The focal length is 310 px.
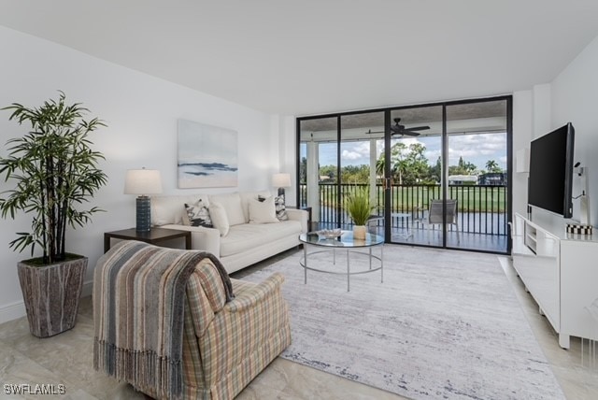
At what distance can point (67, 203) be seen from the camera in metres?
2.48

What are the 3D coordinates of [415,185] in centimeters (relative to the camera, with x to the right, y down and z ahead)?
(212, -26, 568)

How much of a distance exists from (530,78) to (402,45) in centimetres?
214

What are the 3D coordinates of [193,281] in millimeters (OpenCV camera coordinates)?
(-449, 349, 1327)

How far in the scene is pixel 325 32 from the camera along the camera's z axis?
2.66 metres

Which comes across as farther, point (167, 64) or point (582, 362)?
point (167, 64)

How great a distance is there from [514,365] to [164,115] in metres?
4.14

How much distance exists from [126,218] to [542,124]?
17.7 ft

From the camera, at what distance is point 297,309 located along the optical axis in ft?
8.78

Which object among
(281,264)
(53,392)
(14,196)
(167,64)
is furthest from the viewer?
(281,264)

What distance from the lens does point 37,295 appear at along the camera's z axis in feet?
7.23

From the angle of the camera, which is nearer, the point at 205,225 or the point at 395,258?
the point at 205,225

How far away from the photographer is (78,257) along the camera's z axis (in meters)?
2.50

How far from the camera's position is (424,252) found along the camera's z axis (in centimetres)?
477

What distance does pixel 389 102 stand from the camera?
4992 millimetres

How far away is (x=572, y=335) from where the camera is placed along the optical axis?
6.84 ft

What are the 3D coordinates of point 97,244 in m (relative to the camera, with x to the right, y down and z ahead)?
(-2.05, 0.45, 3.17)

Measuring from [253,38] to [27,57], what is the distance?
194cm

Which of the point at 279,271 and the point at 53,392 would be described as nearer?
the point at 53,392

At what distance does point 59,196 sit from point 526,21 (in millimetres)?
3942

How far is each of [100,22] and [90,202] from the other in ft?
5.34

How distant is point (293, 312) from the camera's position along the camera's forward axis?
2623 mm

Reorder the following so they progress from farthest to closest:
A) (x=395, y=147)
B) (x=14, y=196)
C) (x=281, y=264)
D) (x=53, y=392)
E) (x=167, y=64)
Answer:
(x=395, y=147)
(x=281, y=264)
(x=167, y=64)
(x=14, y=196)
(x=53, y=392)
